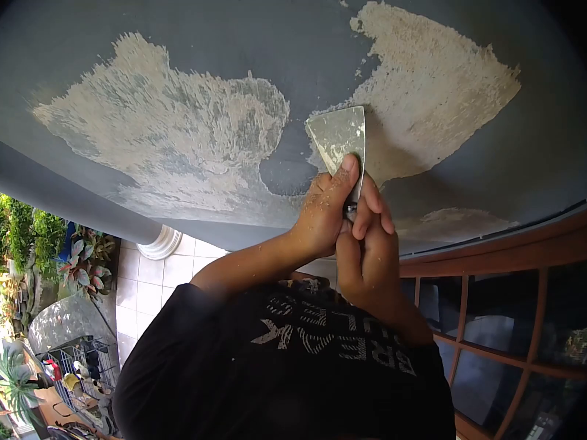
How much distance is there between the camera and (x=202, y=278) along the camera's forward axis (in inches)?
12.80

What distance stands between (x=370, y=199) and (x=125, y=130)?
0.951ft

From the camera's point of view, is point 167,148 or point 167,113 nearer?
point 167,113

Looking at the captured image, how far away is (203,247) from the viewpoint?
1.809 meters

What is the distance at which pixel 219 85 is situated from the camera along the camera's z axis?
161 mm

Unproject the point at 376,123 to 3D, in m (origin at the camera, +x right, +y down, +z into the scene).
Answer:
(0.085, -0.097, 0.201)

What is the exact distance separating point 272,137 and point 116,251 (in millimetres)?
2121

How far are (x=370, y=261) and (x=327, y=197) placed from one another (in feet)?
0.237

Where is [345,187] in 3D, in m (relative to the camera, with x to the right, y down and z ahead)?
(0.047, -0.030, 0.199)

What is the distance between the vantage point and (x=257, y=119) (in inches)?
8.32

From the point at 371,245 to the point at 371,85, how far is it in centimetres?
14.2

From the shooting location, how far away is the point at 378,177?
0.319m

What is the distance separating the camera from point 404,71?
0.130 metres

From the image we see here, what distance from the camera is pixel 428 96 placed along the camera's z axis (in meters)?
0.148

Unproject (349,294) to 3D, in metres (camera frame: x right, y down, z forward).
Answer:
(0.058, 0.075, 0.215)

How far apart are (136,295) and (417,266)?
2148mm

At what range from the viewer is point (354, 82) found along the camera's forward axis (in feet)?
0.505

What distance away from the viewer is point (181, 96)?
16.8cm

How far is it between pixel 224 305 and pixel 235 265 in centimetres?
6.7

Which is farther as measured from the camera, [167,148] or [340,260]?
[167,148]
